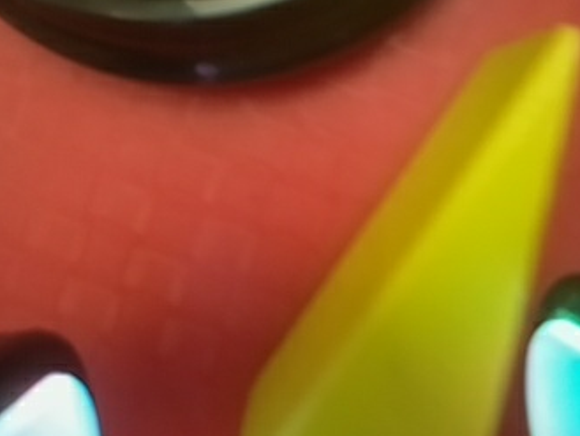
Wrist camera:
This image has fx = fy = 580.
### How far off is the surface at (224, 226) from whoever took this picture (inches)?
Approximately 3.4 in

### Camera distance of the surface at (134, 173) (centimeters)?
Approximately 8.7 cm

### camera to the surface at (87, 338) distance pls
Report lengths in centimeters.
Approximately 9.1 cm

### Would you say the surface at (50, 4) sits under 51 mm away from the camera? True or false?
False

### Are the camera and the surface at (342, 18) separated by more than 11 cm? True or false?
False

